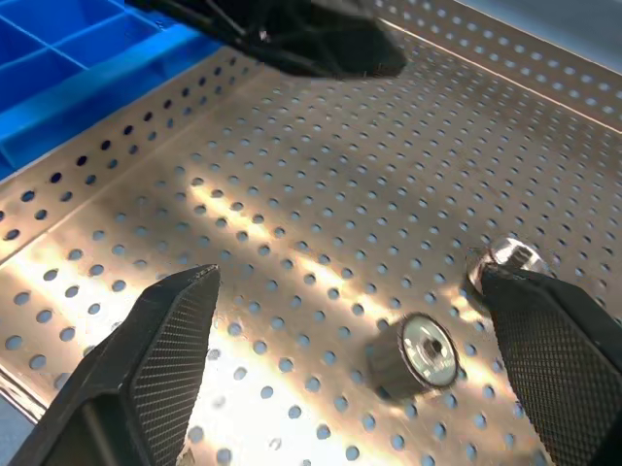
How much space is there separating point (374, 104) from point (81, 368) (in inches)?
12.03

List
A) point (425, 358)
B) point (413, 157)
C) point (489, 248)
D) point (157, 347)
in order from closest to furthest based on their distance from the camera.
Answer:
point (157, 347) → point (425, 358) → point (489, 248) → point (413, 157)

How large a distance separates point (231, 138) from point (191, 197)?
0.191ft

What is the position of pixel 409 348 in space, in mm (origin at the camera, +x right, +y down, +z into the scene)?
(49, 55, 179)

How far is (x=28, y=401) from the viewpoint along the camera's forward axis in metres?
0.152

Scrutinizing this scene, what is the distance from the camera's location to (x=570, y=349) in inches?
2.66

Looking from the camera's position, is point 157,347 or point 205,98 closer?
point 157,347

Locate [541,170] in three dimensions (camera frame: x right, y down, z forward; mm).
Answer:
(196, -50, 315)

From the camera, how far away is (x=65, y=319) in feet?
0.609

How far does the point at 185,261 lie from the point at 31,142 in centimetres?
9.3

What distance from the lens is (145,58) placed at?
0.692 feet

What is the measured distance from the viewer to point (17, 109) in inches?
6.94

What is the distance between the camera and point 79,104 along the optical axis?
0.616ft

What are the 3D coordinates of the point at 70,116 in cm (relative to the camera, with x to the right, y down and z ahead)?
(-11.8, -5.7, 18.9)

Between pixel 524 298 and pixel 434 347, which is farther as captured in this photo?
pixel 434 347

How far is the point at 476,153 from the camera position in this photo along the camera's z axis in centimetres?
31.4

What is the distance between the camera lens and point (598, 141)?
13.74 inches

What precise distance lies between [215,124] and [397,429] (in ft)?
0.736

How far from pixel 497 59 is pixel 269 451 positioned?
1.260 feet

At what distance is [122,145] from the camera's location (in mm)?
226

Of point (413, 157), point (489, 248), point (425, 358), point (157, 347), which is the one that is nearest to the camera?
point (157, 347)
